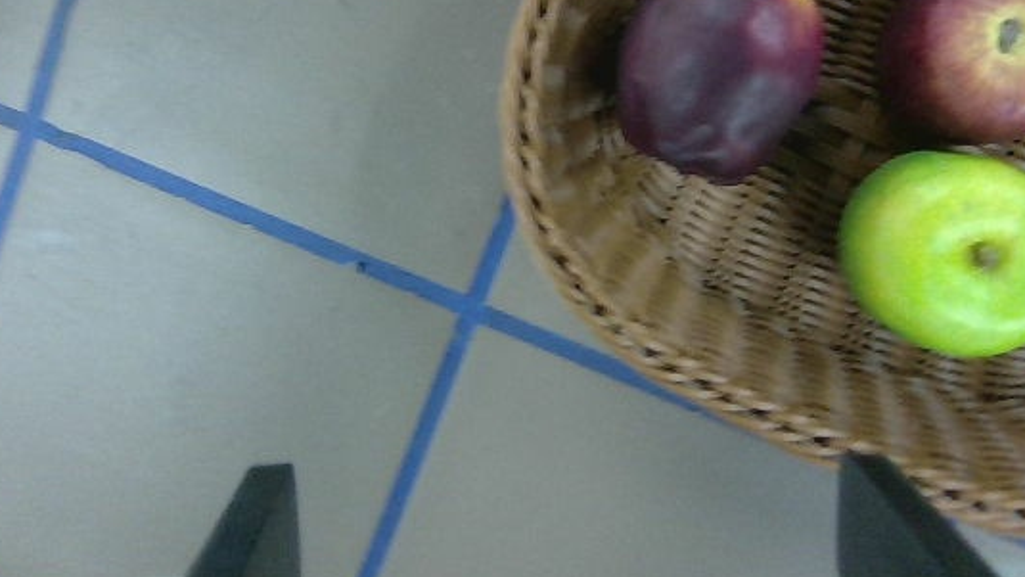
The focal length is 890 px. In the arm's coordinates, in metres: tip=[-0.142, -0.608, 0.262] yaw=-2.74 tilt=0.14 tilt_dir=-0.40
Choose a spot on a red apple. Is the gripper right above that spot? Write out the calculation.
Red apple: at (993, 52)
Where the gripper would land: (576, 300)
Offset right in the picture ≈ 0.149 m
Offset up in the picture ≈ 0.090 m
Picture right, in the arm's axes = (cos(yaw), sin(yaw)) = (cos(-2.74), sin(-2.74)) = (-0.920, -0.391)
Picture up, in the arm's axes = (-sin(yaw), cos(yaw)) = (0.391, -0.920)
Move = offset right × picture right + offset up × picture up = 0.149 × (-0.920, -0.391) + 0.090 × (0.391, -0.920) = (-0.102, -0.141) m
Goal = tip + move = (-0.142, -0.608) + (-0.102, -0.141) = (-0.244, -0.749) m
Length of the move = √((-0.102)² + (-0.141)²) = 0.174 m
Lined up (within 0.02 m)? 0.174 ≥ 0.02, so no
